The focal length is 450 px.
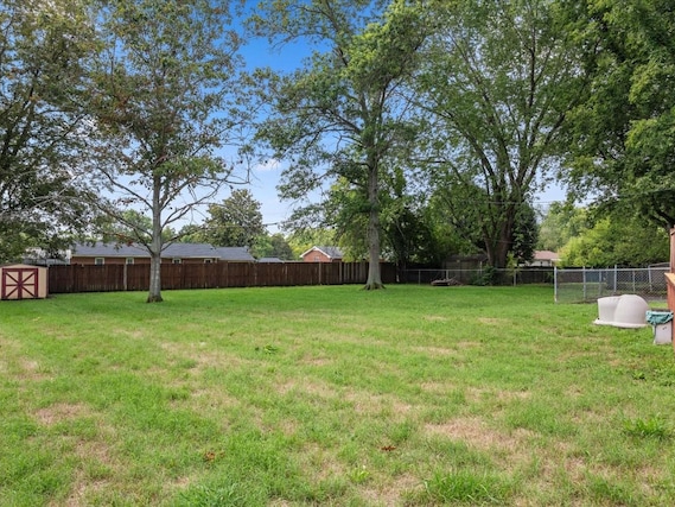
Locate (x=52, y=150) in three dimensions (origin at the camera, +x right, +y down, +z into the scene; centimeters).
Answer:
(-1103, -400, 1711)

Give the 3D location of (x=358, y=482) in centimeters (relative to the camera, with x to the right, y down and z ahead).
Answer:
(12, 130, 257)

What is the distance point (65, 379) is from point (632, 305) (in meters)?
9.11

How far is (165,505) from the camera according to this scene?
2.32 meters

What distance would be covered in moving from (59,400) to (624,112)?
19966 millimetres

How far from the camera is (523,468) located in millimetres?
2754

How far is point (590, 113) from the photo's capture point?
17.4 metres

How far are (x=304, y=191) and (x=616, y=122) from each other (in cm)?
1269

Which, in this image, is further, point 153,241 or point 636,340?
point 153,241

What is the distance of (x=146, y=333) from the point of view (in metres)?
8.01

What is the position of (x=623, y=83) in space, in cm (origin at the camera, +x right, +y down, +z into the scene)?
(1046, -621, 1687)

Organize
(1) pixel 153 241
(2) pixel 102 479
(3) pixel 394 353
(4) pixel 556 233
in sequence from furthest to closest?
(4) pixel 556 233 → (1) pixel 153 241 → (3) pixel 394 353 → (2) pixel 102 479

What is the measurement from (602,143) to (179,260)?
27.3m

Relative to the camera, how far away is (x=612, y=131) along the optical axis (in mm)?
17993

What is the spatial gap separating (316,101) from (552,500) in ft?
58.2

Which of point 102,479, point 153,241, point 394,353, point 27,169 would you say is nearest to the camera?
point 102,479

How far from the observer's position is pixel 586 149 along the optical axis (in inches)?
720

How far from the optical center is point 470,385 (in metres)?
4.59

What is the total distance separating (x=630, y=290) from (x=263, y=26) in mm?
16827

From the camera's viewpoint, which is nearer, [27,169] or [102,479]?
[102,479]

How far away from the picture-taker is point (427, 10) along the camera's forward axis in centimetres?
1750

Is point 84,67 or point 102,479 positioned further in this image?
point 84,67

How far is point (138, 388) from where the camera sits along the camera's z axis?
14.4 ft
